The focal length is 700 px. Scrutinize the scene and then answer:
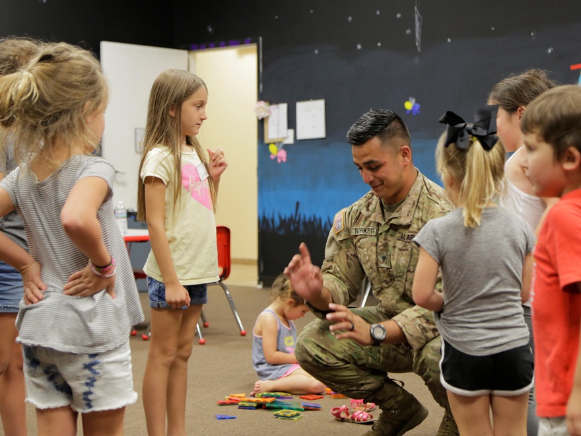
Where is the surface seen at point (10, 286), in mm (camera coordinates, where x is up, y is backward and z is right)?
(-203, -2105, -831)

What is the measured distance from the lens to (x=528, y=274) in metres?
1.88

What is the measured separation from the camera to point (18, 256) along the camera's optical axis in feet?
5.54

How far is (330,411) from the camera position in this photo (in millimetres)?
3111

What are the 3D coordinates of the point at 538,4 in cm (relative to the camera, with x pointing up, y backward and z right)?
(173, -568, 201)

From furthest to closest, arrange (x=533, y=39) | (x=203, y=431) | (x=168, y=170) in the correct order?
(x=533, y=39), (x=203, y=431), (x=168, y=170)

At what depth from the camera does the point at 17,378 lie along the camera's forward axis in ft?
7.38

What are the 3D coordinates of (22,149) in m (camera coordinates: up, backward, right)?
(0.16, -1.65, -0.63)

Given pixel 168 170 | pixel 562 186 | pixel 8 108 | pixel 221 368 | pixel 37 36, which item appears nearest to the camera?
pixel 562 186

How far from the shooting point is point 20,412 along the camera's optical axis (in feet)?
7.45

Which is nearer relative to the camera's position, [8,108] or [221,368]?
[8,108]

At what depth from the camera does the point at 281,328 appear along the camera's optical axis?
3513 millimetres

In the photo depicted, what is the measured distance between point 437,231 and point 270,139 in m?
5.41

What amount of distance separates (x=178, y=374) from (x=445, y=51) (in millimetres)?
4530

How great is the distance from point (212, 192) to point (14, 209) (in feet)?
3.02

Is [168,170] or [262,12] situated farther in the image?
[262,12]

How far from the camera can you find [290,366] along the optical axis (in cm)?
344

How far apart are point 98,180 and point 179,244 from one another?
803mm

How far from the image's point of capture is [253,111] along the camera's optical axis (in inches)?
352

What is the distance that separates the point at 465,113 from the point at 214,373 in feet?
11.1

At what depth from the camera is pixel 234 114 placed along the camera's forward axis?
29.6 ft

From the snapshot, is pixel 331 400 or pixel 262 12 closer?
pixel 331 400

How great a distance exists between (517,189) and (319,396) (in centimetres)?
158
